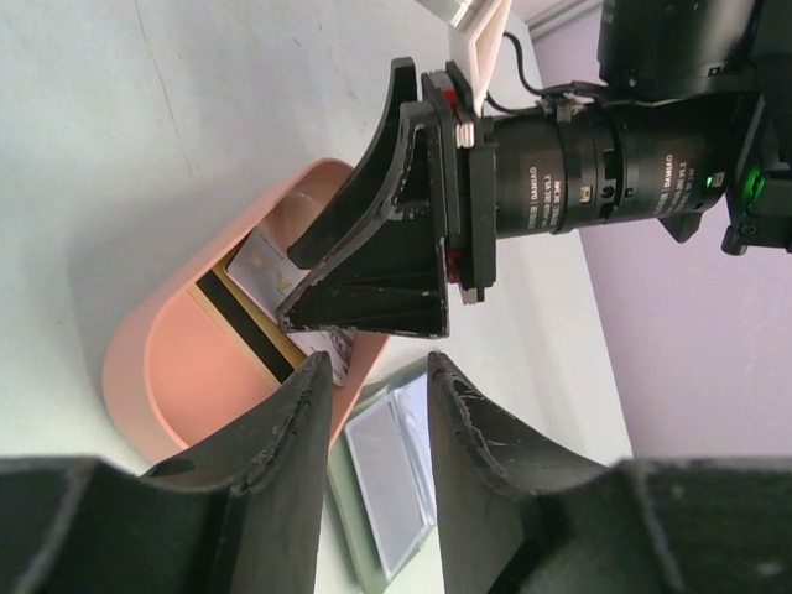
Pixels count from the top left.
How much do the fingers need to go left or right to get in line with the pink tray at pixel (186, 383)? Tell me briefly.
3.4 in left.

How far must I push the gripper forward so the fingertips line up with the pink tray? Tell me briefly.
1.7 in ahead.

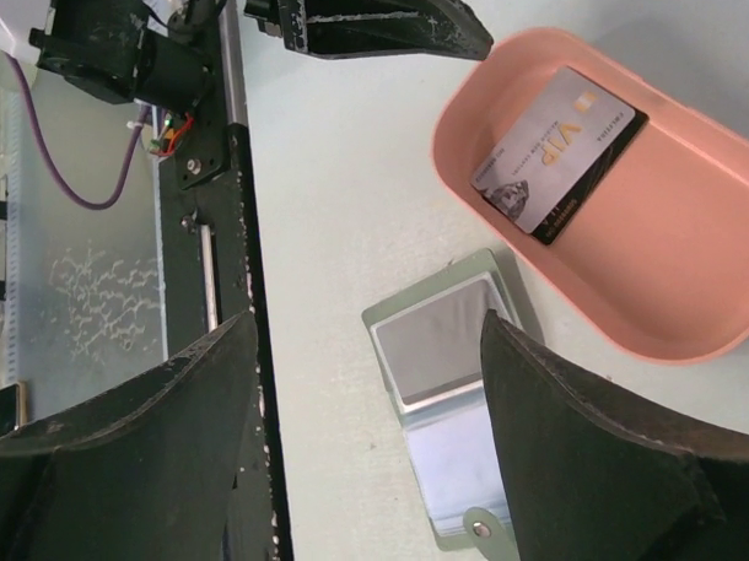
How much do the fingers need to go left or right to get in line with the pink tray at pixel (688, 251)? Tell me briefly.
6.2 in right.

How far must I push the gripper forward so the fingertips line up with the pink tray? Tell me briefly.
3.4 in ahead.

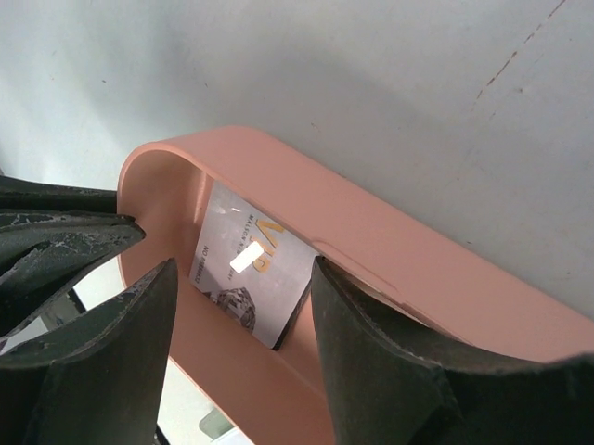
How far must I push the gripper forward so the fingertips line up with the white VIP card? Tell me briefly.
0.4 in ahead.

